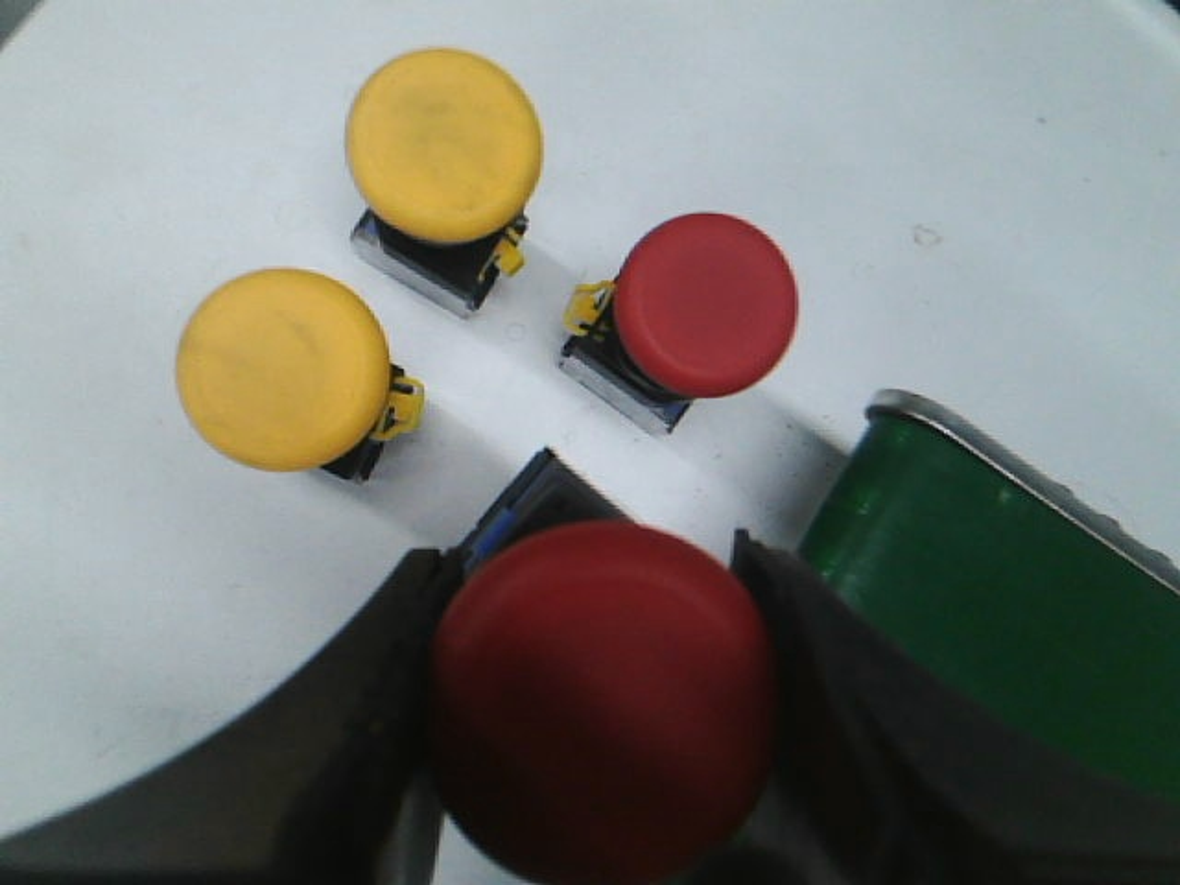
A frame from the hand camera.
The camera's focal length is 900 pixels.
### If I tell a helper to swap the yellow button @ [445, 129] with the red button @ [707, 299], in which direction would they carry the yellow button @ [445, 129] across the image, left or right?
Right.

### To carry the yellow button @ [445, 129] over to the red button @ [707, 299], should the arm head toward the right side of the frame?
Yes.

